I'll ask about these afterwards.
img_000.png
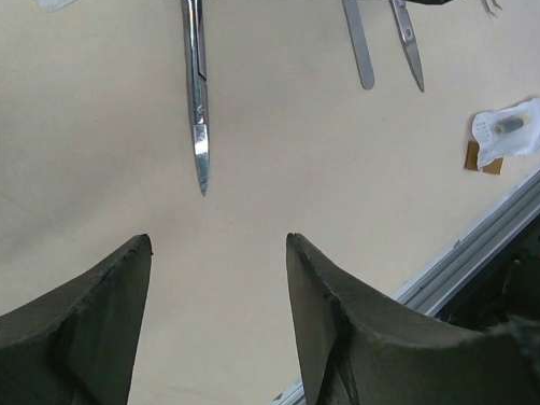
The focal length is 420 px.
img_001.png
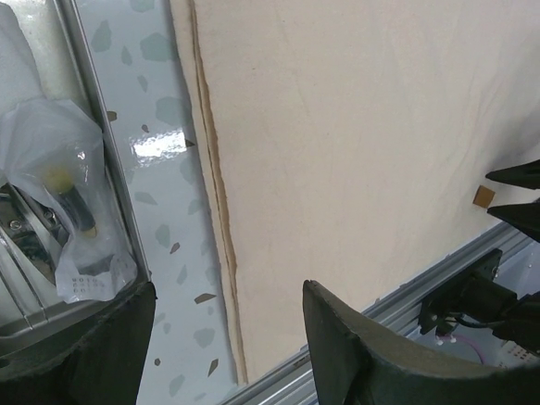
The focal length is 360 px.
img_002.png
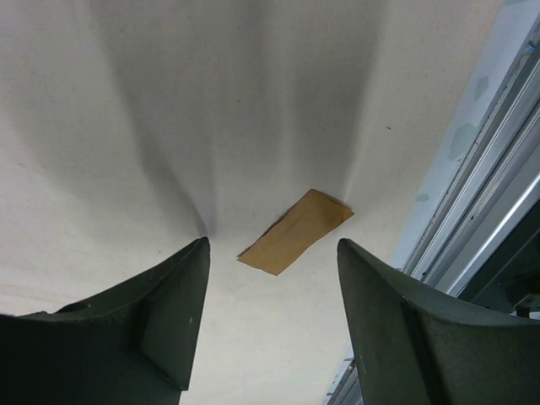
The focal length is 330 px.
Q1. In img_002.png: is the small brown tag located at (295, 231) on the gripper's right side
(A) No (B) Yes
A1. B

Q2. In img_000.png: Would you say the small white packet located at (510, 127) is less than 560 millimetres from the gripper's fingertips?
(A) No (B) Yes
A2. B

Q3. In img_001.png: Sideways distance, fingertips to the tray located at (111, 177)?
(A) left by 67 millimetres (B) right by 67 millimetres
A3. A

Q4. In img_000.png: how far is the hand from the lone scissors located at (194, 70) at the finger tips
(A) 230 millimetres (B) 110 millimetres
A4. B

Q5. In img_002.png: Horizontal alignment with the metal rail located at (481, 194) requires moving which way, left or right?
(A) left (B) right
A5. B

